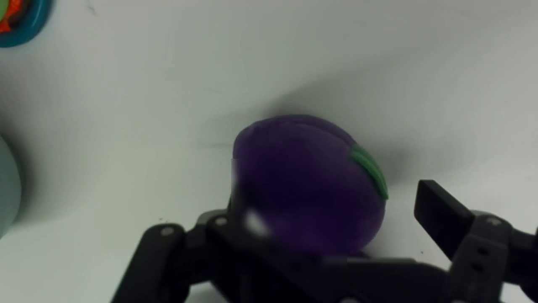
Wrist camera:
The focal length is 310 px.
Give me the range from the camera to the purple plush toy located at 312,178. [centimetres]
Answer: 14.6 centimetres or so.
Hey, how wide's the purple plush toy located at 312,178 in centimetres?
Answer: 6.4 centimetres
